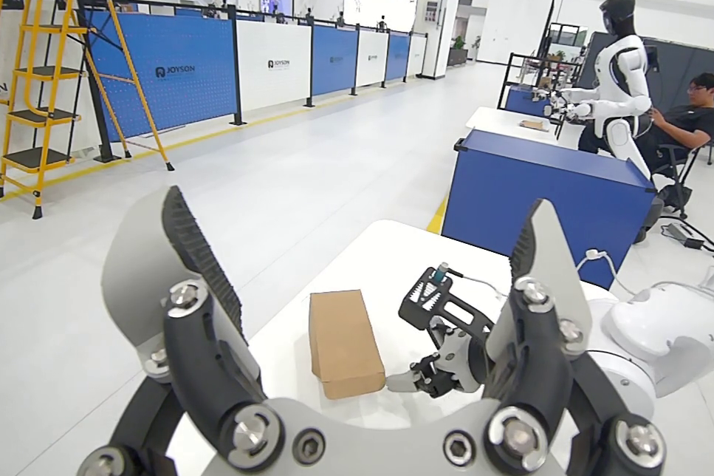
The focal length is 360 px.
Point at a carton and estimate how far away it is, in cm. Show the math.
Position in the image: (345, 340)
Edge pixels: (333, 291), (353, 396)
Size in the image = √((353 − 333)² + (396 − 291)²) = 107 px
True size ≈ 15.5 cm
Distance from the camera = focal length × true size ÷ size in the image = 360 × 15.5 ÷ 107 = 52.1 cm
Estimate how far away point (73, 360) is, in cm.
118.1
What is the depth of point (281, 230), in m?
2.090
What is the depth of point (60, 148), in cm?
213.0
